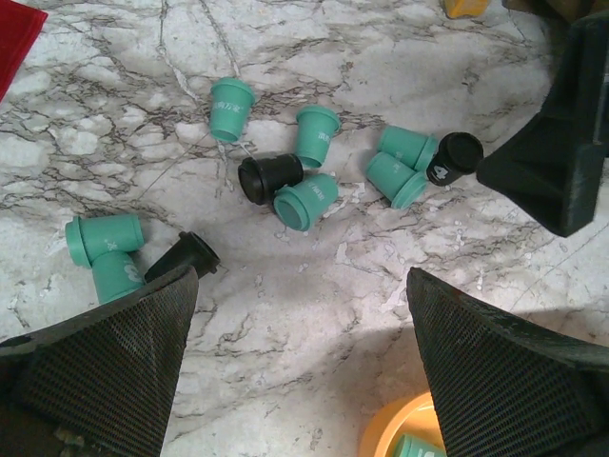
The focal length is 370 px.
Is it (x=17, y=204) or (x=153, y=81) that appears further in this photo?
(x=153, y=81)

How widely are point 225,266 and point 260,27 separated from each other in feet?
0.766

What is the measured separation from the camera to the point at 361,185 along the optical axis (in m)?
0.311

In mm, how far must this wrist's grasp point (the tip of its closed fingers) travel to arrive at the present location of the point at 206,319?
133

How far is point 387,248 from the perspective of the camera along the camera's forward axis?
29.5cm

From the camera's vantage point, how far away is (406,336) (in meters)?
0.274

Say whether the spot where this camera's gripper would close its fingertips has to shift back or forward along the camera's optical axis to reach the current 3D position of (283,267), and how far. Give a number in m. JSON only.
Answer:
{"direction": "forward", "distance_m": 0.129}

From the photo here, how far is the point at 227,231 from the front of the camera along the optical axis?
0.282 meters

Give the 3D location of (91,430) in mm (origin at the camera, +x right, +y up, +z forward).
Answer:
(-46, -43, 79)

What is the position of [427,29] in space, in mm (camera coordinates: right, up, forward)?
(128, 208, 382)

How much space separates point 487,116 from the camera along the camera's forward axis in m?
0.354

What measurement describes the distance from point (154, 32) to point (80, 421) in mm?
348

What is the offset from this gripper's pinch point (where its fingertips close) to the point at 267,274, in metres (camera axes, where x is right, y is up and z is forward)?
(-0.020, -0.015, 0.125)

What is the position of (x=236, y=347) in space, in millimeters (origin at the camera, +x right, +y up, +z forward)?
(-47, -81, 255)

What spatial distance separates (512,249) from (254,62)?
10.96 inches

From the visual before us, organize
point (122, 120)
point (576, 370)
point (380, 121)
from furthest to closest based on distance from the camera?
point (380, 121)
point (122, 120)
point (576, 370)

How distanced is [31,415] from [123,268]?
0.617 ft

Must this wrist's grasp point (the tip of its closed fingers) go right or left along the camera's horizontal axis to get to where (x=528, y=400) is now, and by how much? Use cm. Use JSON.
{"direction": "right", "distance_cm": 4.7}

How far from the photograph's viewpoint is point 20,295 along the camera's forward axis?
247mm

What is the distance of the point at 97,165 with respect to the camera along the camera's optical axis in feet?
0.934

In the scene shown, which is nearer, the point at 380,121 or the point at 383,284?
the point at 383,284

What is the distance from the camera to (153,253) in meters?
0.269

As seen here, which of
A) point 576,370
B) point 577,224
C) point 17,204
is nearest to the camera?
point 576,370

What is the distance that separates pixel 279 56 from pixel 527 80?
0.834 ft

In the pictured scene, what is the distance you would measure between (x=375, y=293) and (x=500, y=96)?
0.242 m

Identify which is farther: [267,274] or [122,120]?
[122,120]

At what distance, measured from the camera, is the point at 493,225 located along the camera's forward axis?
1.036 feet
